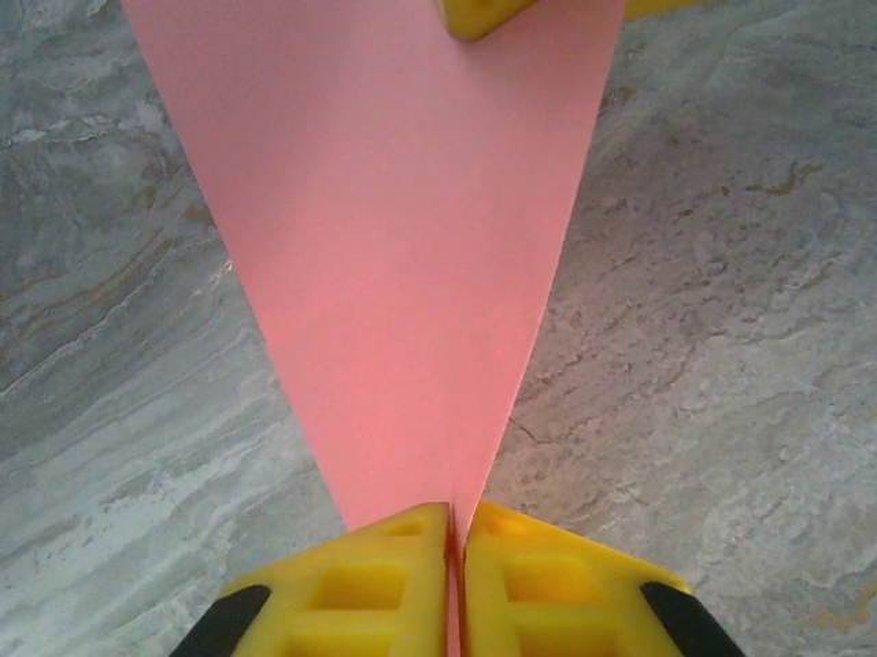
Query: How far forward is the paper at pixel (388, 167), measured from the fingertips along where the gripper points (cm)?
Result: 5.7cm
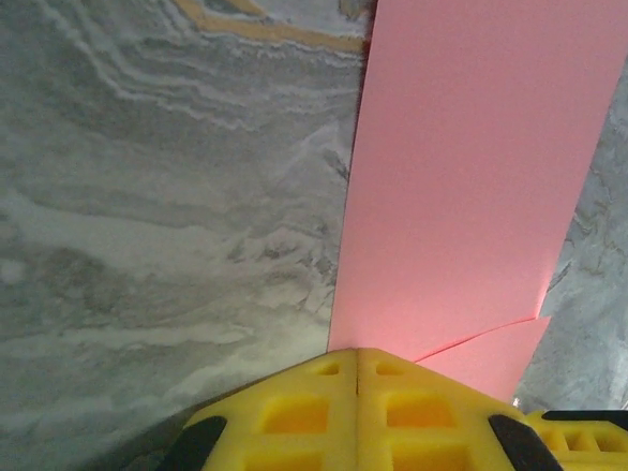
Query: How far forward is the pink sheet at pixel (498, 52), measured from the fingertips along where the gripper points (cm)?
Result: 2.9cm
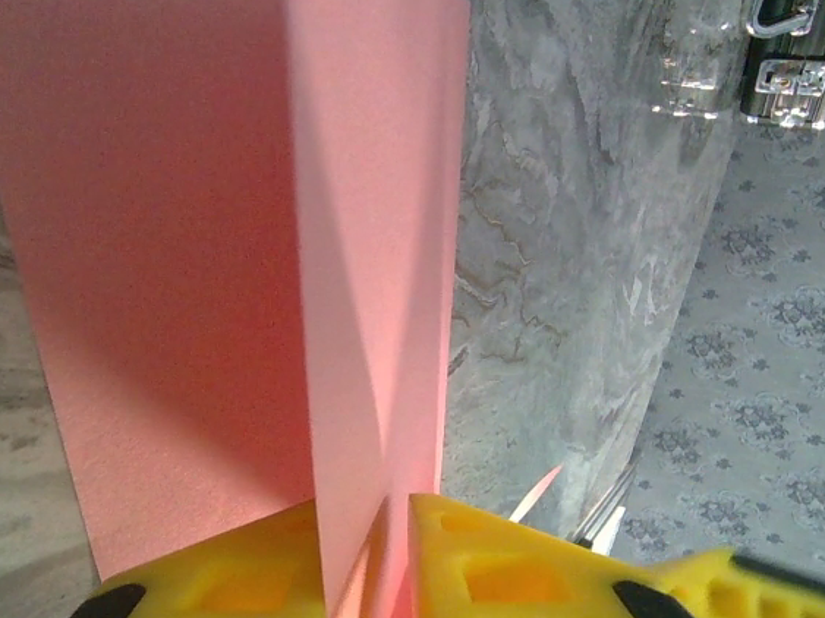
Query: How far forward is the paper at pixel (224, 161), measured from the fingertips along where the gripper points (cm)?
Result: 1.7cm
